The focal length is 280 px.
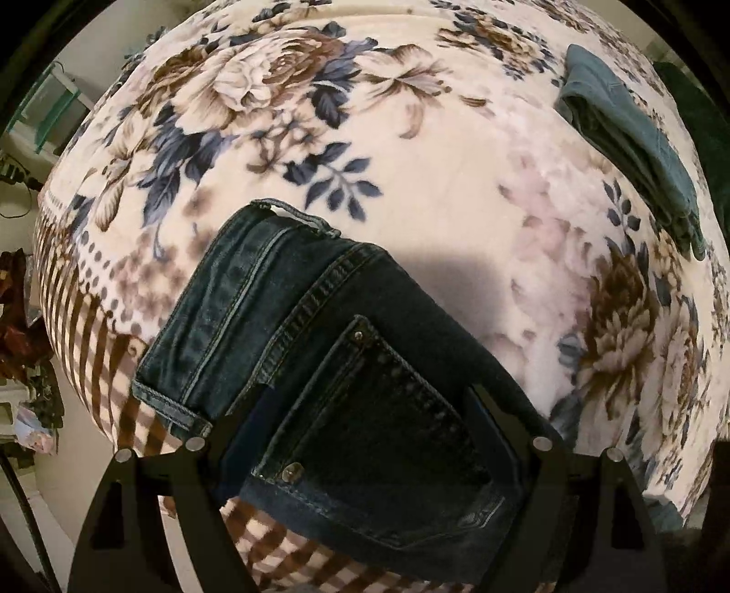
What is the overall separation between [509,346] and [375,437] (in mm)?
99

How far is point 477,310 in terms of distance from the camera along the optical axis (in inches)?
6.13

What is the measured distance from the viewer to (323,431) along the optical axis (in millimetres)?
112

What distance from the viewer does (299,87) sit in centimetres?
17.8

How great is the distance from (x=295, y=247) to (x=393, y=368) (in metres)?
0.069

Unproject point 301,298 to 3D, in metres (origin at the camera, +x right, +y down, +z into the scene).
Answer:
(-0.028, -0.005, 0.117)

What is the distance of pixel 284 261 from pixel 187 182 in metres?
0.137

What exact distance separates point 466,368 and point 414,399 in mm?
27

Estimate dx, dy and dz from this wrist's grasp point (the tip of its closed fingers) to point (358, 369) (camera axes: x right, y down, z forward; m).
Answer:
(-0.003, -0.009, -0.016)

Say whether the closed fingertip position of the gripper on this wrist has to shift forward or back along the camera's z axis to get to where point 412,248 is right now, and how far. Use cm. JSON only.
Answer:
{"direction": "forward", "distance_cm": 2.9}

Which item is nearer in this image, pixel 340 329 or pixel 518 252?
pixel 340 329

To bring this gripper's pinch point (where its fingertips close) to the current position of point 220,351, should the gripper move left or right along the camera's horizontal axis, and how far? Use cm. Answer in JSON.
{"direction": "left", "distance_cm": 7.0}

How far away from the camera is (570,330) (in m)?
0.155

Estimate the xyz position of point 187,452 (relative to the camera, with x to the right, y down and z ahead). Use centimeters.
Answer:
(-5.3, 4.2, 6.2)

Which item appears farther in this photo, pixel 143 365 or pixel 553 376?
pixel 553 376

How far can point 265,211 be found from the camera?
0.135 metres

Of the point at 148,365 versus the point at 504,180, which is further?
the point at 504,180

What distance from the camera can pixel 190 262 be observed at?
0.160 metres

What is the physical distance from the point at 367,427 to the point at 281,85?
267 millimetres

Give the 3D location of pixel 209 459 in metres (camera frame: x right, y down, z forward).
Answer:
(-0.046, 0.044, 0.063)

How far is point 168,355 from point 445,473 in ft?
0.488

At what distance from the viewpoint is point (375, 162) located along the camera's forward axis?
0.167m

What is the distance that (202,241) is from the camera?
0.531 feet

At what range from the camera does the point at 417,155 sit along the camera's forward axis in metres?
0.167

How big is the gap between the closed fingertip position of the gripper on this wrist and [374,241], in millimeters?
80
